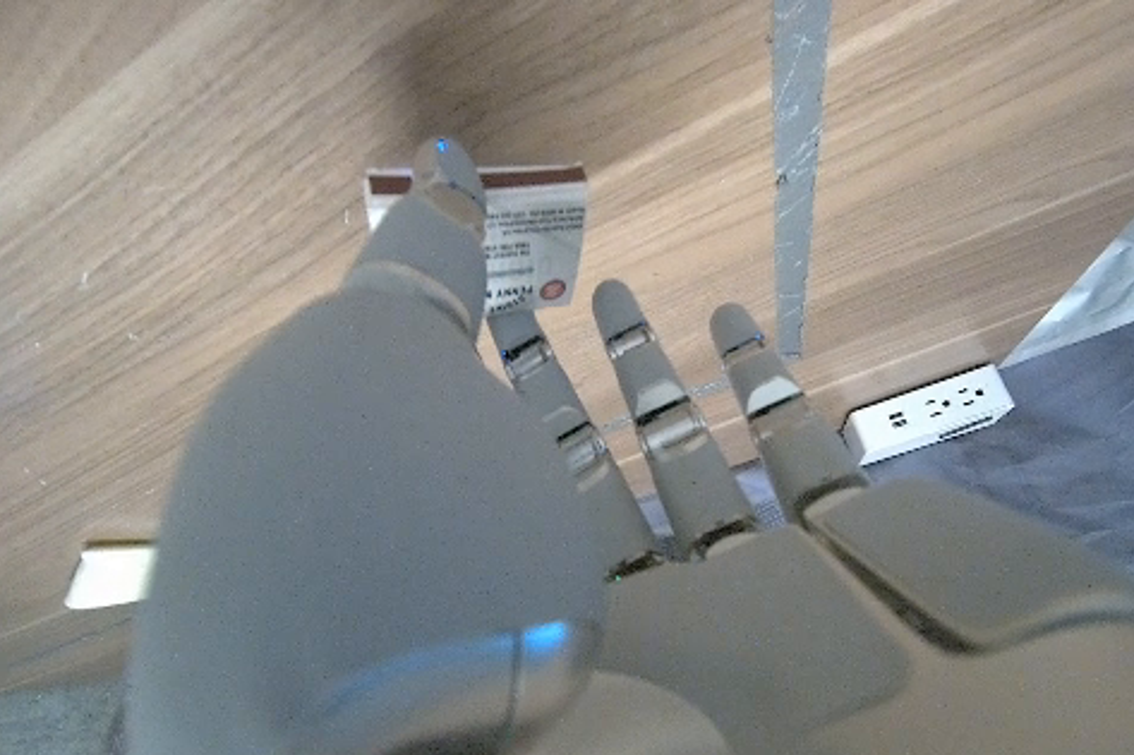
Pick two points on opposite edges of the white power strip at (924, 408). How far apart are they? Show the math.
Actual size: about 5.7 cm
Edge pixels: (917, 388), (936, 442)
Apparent size = sqrt((936 - 917)^2 + (442 - 388)^2) = 57 px
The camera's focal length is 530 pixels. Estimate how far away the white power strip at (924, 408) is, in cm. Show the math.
Depth = focal length * actual size / apparent size = 530 * 5.7 / 57 = 53.0 cm
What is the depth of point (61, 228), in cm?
17.5
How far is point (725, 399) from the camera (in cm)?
45.6
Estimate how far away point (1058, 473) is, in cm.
53.8
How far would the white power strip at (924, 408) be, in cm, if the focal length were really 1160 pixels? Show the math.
Depth = focal length * actual size / apparent size = 1160 * 5.7 / 57 = 116.0 cm
